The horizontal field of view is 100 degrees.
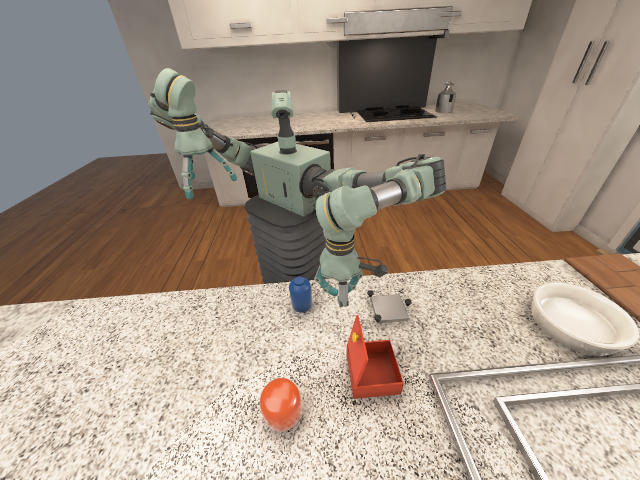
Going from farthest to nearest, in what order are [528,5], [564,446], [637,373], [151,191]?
[151,191], [528,5], [637,373], [564,446]

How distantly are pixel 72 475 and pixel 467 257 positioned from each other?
8.764ft

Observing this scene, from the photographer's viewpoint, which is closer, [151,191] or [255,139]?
[255,139]

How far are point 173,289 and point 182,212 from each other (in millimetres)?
1418

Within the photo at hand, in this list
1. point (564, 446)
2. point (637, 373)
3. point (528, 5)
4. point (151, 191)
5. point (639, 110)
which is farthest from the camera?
point (151, 191)

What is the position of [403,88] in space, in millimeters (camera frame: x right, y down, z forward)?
(993, -1801, 3192)

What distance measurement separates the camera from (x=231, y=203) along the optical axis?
341.6cm

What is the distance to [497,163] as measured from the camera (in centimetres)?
373.9

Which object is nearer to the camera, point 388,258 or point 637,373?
point 637,373

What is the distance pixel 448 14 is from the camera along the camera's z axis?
2.501m

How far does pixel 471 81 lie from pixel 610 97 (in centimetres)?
164.3

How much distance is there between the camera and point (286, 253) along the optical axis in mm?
1075

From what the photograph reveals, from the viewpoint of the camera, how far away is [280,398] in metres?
0.589

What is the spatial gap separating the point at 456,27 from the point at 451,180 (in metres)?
1.584

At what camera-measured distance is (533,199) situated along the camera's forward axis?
2875mm

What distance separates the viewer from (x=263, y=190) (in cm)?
112.5

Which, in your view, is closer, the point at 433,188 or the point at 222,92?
the point at 433,188

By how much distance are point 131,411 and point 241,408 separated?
272mm

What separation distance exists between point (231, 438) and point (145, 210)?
11.908 ft

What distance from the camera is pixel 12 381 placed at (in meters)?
0.735

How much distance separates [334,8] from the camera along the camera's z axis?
2.445 metres

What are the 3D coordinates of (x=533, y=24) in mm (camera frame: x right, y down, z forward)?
(2387, -2409, 3001)

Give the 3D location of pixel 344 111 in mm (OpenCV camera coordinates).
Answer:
(301, -1578, 3296)
